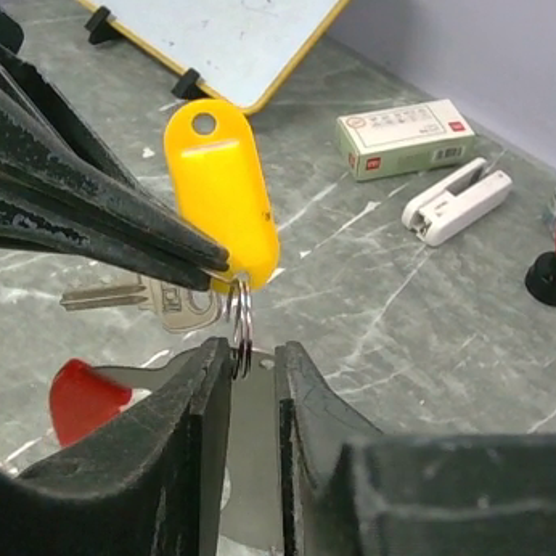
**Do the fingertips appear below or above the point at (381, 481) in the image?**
Above.

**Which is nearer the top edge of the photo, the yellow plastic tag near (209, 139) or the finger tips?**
The yellow plastic tag near (209, 139).

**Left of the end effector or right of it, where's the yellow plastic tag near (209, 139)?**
Left.

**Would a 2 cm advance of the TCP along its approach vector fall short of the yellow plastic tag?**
Yep.

